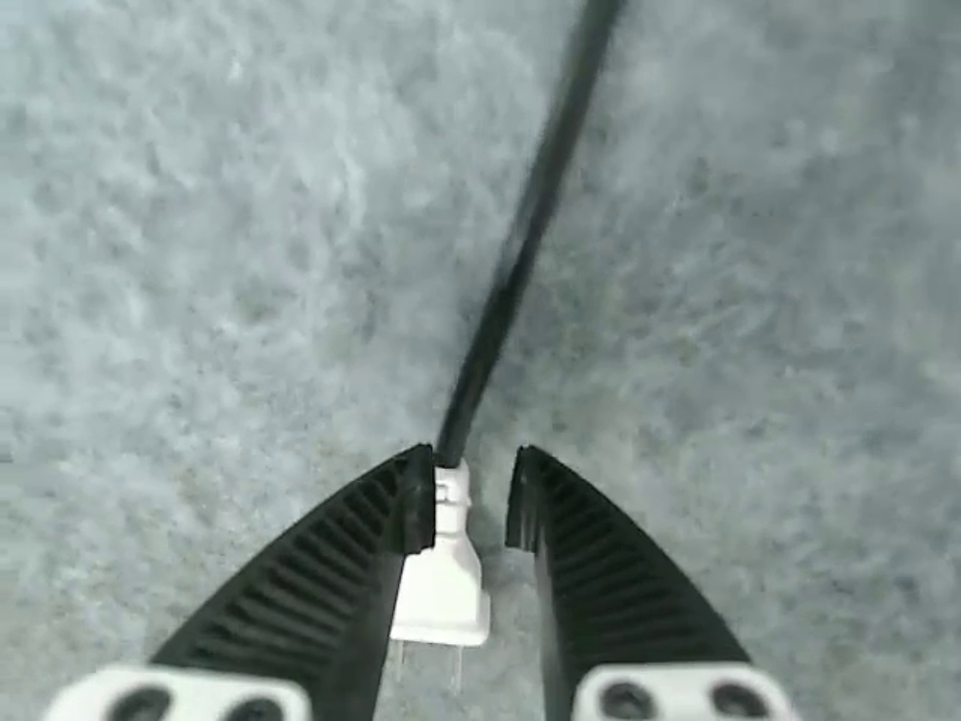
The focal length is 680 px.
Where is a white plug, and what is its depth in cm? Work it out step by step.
Location: (439, 586)
Edges: (438, 642), (456, 469)
Size in pixels = √((456 - 438)² + (642 - 469)²) = 174 px
Real size ≈ 3.5 cm
Depth = focal length · real size / size in pixels = 680 · 3.5 / 174 = 13.7 cm
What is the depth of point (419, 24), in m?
0.109
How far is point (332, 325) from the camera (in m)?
0.130
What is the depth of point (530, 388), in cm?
13.5
